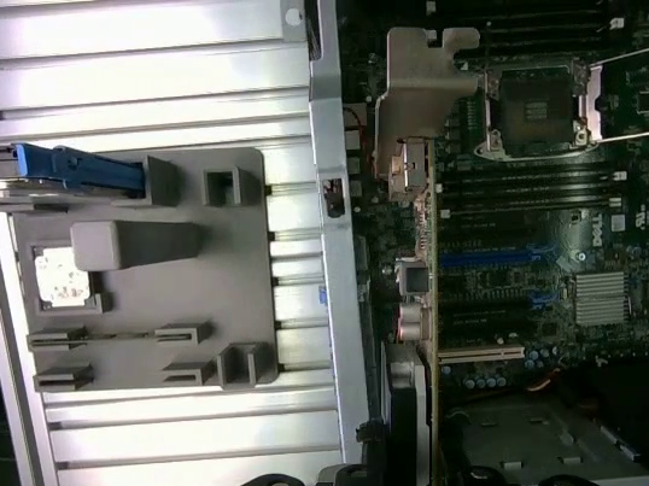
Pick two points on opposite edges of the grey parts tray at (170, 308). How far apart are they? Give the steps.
Real size ≈ 20.2 cm
Edges: (135, 154), (153, 387)
Apparent size = √((153 - 135)² + (387 - 154)²) = 234 px
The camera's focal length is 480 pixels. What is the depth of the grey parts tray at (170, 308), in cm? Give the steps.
Distance = focal length · real size / apparent size = 480 · 20.2 / 234 = 41.4 cm
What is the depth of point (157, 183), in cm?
37.8
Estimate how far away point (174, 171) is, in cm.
40.4
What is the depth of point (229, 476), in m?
0.449
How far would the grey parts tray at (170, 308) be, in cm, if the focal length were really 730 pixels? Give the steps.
Distance = focal length · real size / apparent size = 730 · 20.2 / 234 = 63.0 cm
